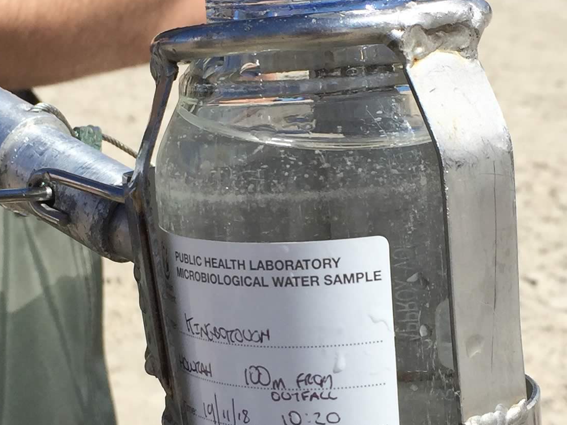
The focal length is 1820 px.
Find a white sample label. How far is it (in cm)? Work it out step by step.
Location: (285, 342)
Edge pixels: (162, 273), (396, 405)
Span in the image = sqrt((396 - 162)**2 + (405 - 273)**2) = 269 px
Actual span ~ 5.4 cm
Distance = focal length * actual span / span in the image = 1820 * 5.4 / 269 = 36.5 cm
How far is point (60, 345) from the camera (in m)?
0.62
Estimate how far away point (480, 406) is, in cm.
37.4
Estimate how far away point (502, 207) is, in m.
0.37
